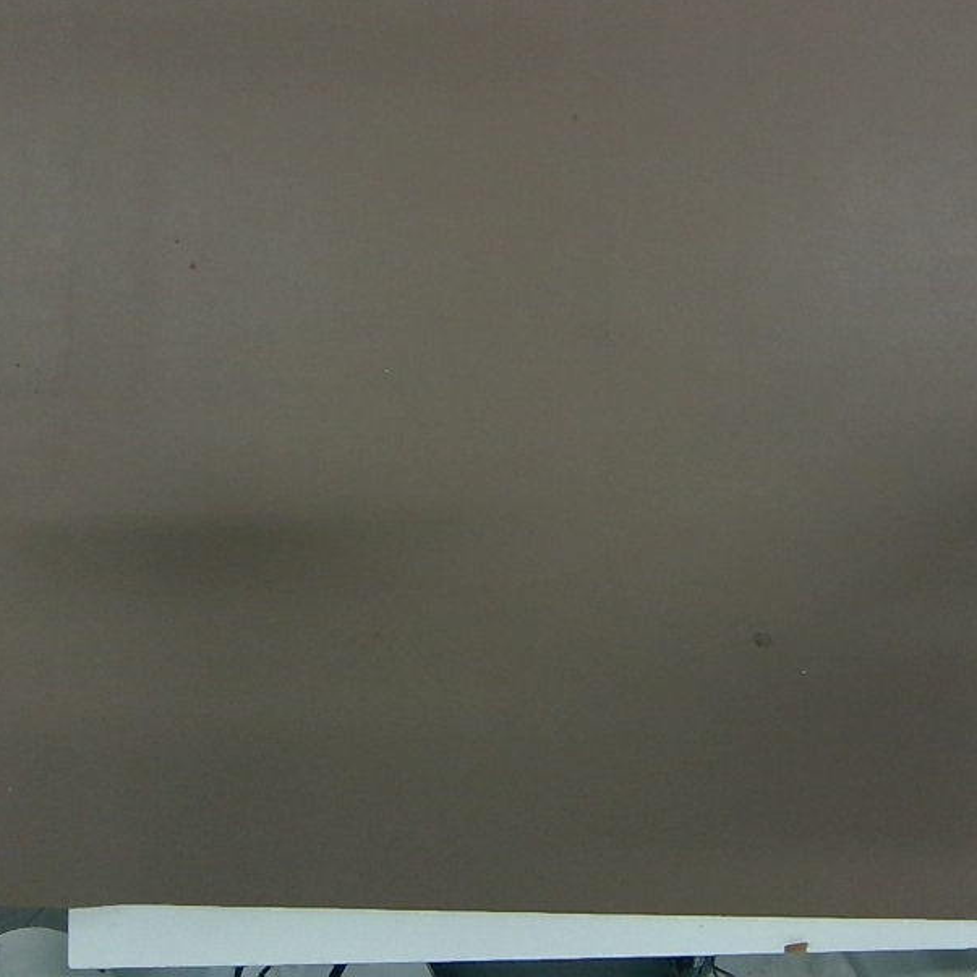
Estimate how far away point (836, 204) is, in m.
0.87
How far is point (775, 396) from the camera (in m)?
0.85
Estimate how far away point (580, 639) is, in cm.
83.9
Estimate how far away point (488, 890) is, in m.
0.82
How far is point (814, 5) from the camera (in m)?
0.88
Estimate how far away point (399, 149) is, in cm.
87.2
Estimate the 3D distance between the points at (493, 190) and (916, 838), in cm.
58.8
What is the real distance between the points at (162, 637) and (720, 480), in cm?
44.0
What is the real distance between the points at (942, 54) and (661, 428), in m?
0.38
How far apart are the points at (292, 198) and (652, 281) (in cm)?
29.0
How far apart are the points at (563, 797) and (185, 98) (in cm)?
61.6
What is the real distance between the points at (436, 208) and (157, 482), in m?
0.30
